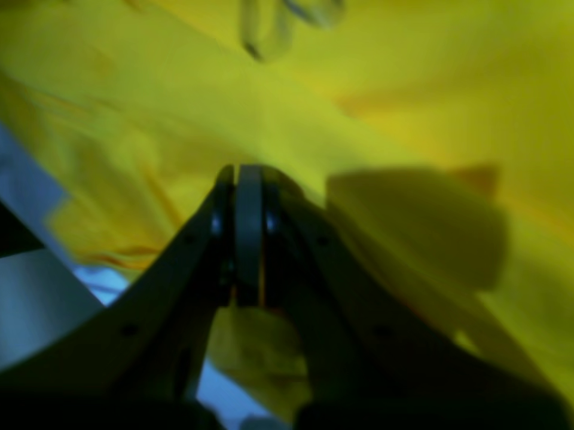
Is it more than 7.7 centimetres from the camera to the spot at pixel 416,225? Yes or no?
yes

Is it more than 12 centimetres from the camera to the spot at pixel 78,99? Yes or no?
yes

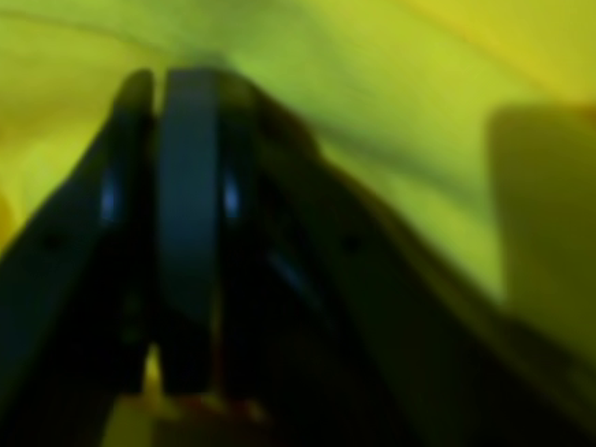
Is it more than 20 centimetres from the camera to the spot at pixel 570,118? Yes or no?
no

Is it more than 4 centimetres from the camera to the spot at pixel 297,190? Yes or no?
yes

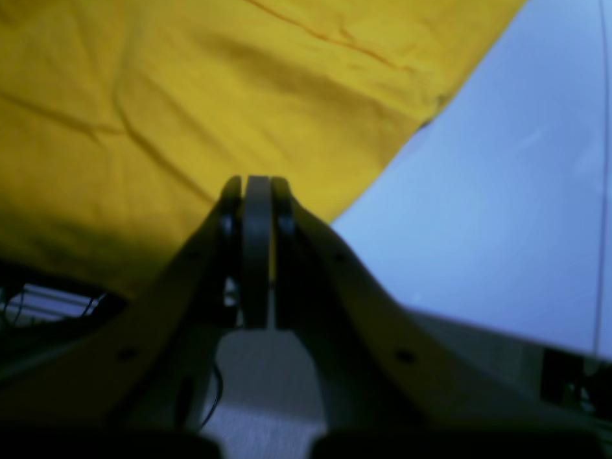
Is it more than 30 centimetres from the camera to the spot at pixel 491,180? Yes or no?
no

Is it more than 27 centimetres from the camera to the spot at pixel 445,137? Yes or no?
no

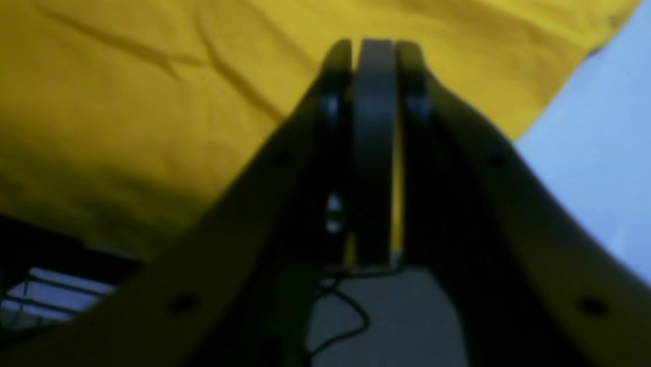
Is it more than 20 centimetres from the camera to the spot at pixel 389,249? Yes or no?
no

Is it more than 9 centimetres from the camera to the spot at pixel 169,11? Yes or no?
yes

